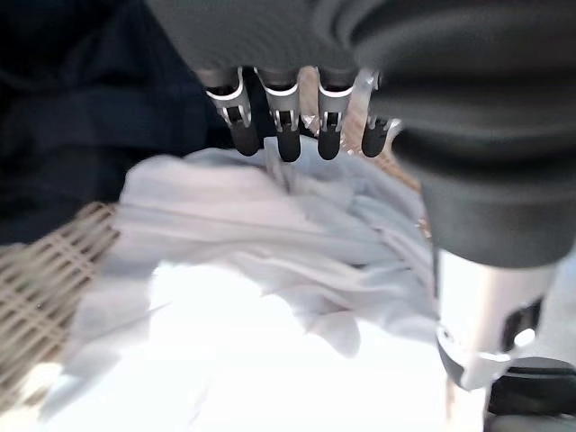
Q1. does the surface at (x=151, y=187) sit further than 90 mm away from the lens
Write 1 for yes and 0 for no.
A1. 1

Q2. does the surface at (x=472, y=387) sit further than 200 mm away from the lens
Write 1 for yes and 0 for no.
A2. 0

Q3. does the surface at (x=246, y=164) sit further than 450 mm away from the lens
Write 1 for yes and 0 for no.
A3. 0

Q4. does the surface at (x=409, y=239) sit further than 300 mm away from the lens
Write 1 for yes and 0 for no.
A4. 0

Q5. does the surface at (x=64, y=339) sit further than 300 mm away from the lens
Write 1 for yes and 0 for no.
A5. 0

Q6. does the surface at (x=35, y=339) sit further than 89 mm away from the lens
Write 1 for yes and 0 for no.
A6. 1

